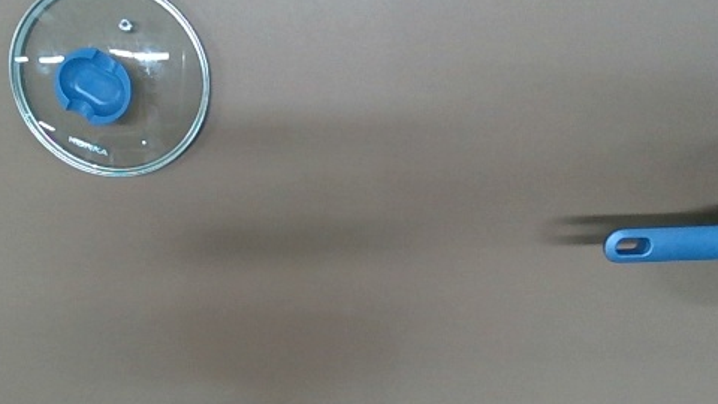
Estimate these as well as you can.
Check whether the blue lid knob at (93, 87) measures more than 8 centimeters from side to side. Format: JSON
=> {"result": false}
Could you estimate how far the blue lid knob at (93, 87) is from the camera (centimetres)? Format: JSON
=> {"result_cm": 47.2}
